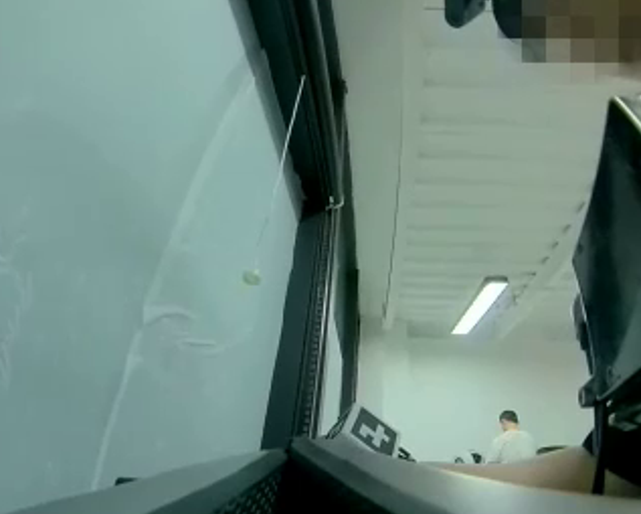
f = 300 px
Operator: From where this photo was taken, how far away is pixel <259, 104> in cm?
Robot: 52.7 centimetres
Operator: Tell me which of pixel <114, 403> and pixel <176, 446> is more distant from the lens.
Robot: pixel <176, 446>
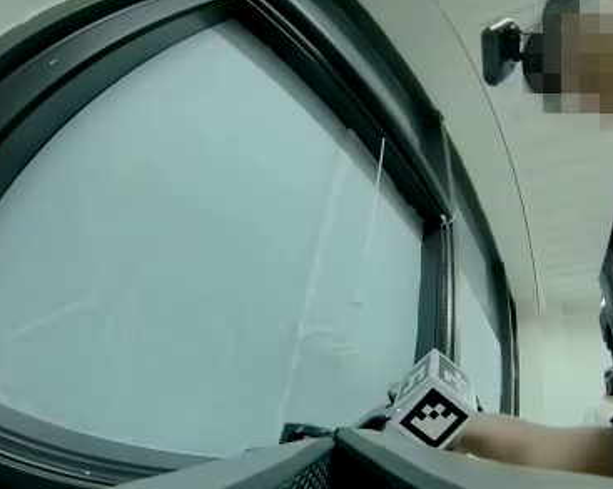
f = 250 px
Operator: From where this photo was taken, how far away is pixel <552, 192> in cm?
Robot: 157.4 centimetres
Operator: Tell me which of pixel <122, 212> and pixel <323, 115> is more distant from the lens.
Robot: pixel <323, 115>
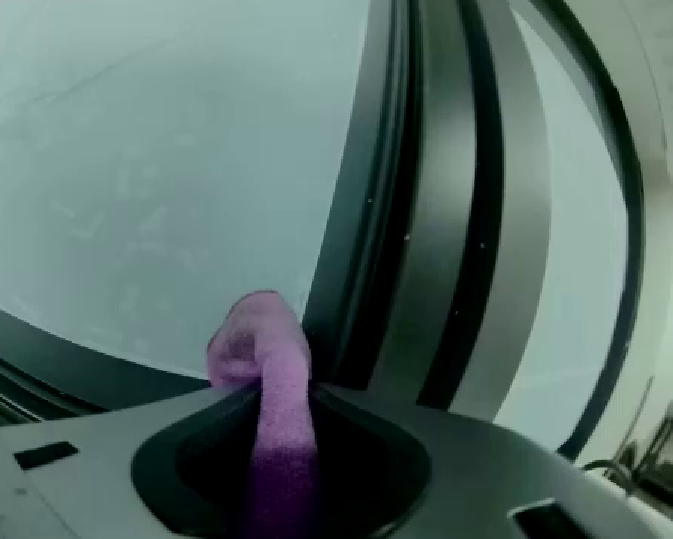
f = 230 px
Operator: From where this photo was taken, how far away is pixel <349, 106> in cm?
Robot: 15.5 centimetres
